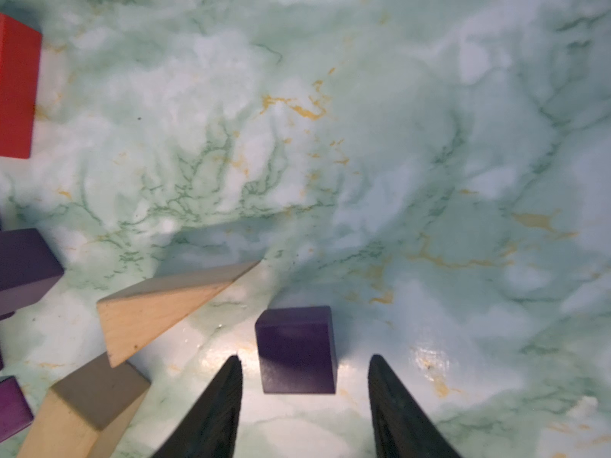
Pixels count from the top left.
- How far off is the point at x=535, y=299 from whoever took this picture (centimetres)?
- 10.3cm
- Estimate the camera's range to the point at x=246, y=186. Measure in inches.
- 4.5in
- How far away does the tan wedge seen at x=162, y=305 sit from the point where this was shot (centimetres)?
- 9.3cm
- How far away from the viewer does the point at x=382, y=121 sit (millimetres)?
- 104mm
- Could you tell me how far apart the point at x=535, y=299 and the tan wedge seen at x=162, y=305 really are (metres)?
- 0.142m
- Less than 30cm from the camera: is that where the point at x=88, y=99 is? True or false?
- true
